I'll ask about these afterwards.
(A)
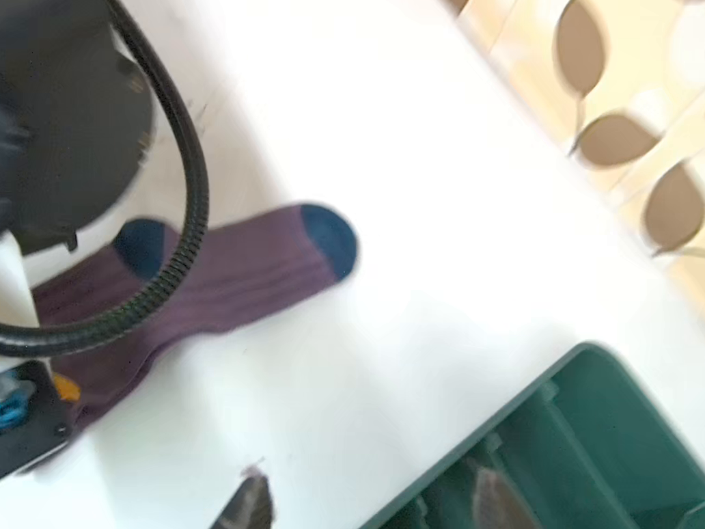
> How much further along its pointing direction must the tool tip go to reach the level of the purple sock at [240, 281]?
23.4 centimetres
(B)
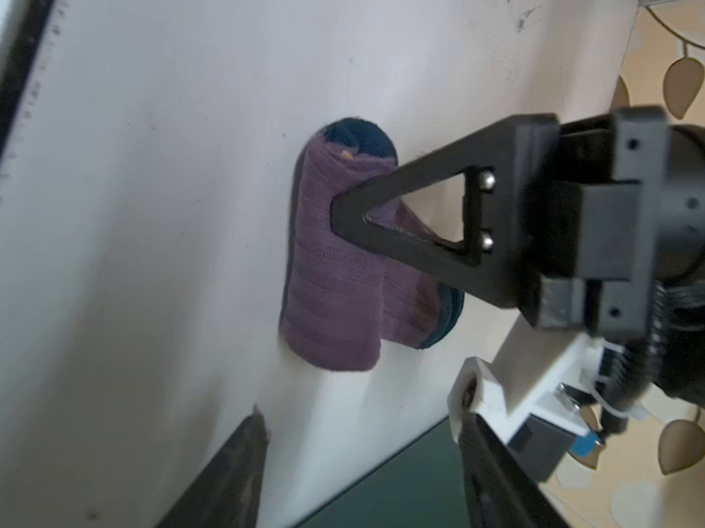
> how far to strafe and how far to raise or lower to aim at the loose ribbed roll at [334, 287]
Left: 1.1 centimetres / up: 0.1 centimetres
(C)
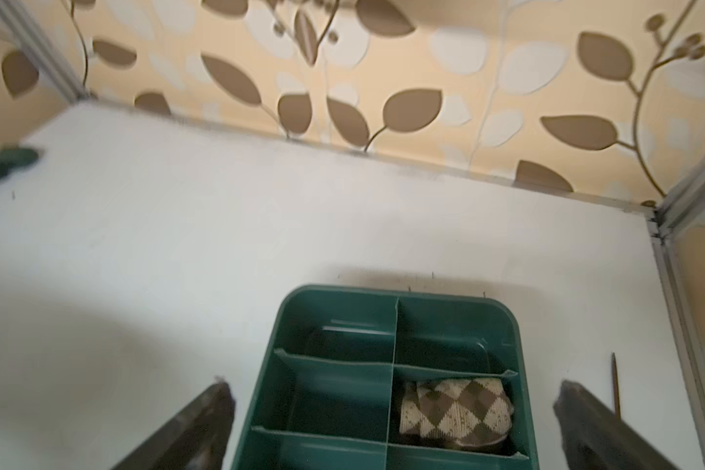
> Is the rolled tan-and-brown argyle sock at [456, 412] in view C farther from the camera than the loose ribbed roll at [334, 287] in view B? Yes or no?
Yes
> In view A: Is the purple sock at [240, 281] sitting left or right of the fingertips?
Left
